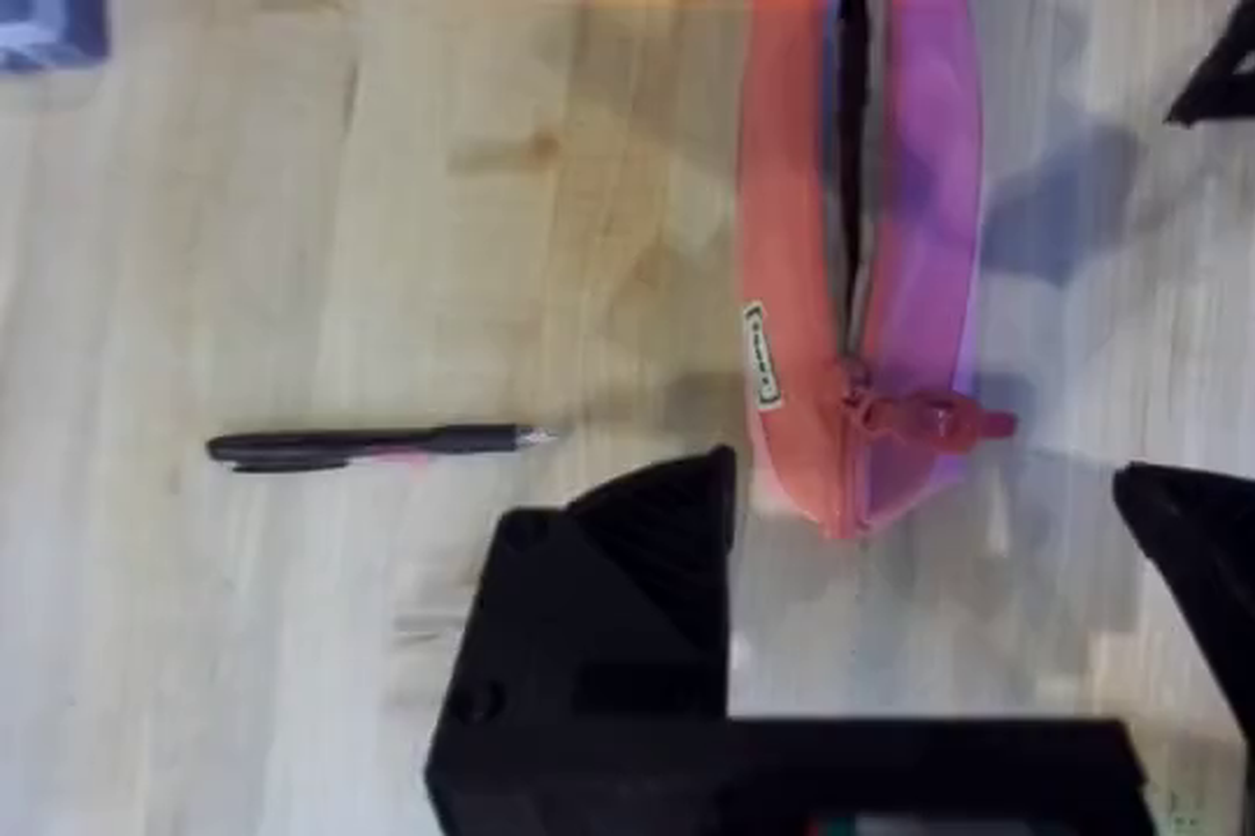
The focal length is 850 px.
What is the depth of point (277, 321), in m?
0.35
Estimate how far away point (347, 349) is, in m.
0.35
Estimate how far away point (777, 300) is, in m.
0.27
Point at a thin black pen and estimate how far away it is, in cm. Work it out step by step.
Position in the image: (375, 442)
Endpoints: (208, 455), (544, 441)
Span in the image = √((544 - 208)² + (455 - 441)²) = 336 px
Physical span ≈ 13.6 cm
Depth = focal length · physical span / span in the image = 850 · 13.6 / 336 = 34.4 cm
